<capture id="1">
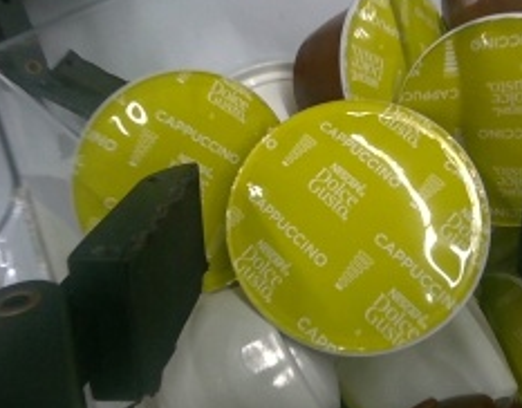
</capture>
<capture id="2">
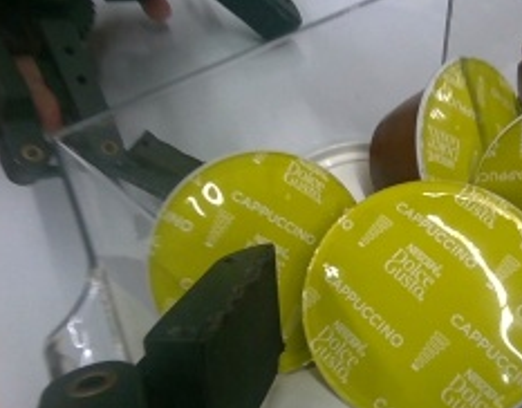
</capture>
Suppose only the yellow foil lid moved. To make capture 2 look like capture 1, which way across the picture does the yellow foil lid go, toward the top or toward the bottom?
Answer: toward the top
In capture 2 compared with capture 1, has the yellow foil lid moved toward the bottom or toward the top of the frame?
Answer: toward the bottom
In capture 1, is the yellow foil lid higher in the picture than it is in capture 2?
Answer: yes
